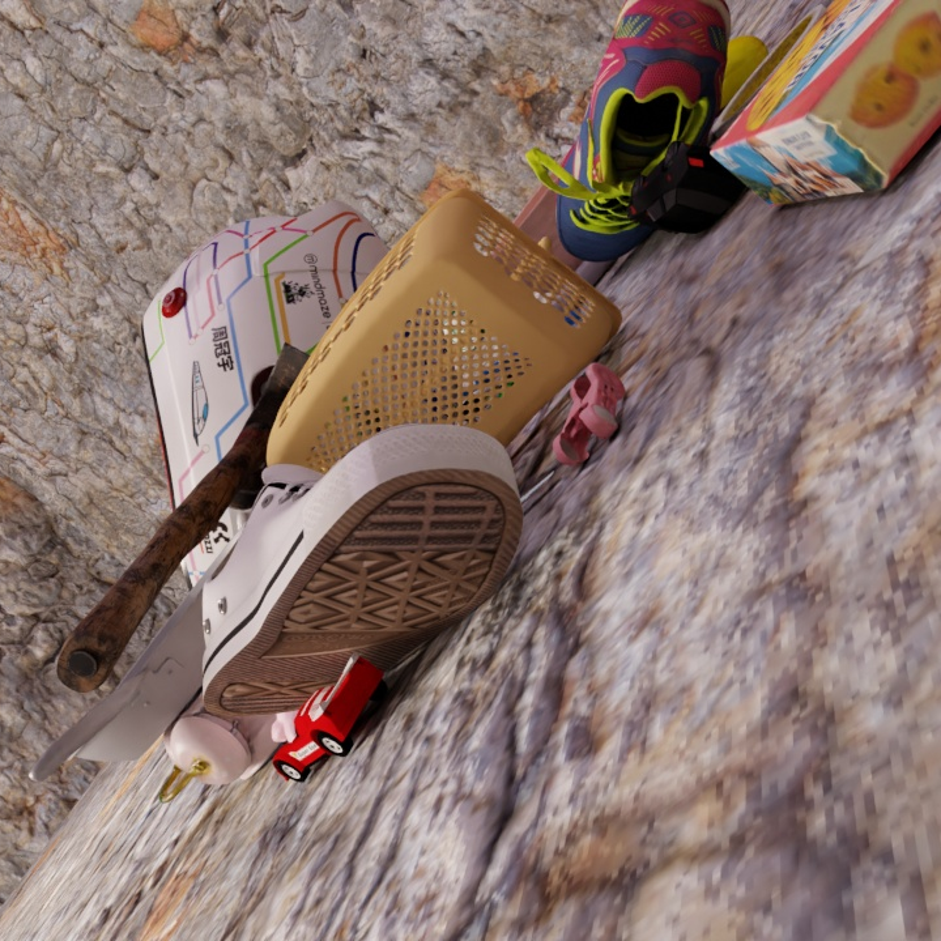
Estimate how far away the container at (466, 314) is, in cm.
67.9
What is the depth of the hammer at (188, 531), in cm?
67.5
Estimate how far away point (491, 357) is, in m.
0.87
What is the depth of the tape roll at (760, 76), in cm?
73.4
